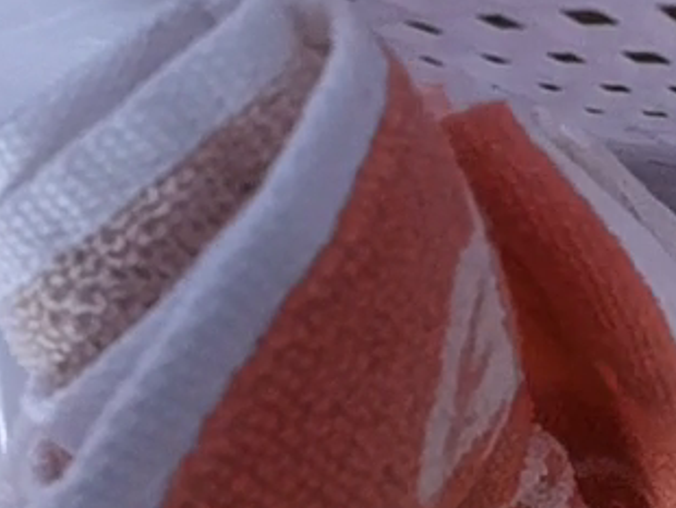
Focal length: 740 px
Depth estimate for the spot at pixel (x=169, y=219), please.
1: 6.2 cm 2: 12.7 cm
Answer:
1
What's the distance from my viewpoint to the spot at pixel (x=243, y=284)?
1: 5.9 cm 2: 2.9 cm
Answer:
1
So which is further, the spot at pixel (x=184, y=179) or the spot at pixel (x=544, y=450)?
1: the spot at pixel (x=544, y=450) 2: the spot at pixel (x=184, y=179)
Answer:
1
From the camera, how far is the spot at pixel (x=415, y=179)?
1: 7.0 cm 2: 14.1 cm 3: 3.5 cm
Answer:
1
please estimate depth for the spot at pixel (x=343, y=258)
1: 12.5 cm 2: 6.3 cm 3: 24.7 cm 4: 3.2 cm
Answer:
2
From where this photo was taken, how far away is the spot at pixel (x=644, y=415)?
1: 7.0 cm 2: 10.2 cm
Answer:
2
